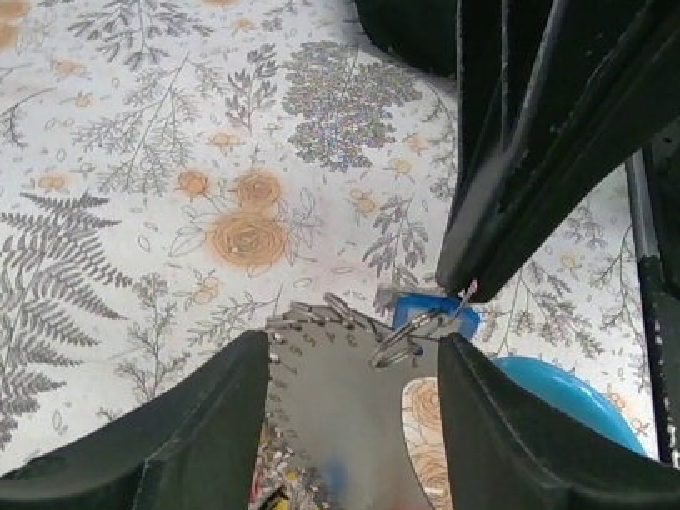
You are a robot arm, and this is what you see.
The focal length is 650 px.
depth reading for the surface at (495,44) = 15 centimetres
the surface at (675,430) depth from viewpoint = 32 centimetres
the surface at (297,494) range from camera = 26 centimetres
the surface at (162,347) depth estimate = 32 centimetres
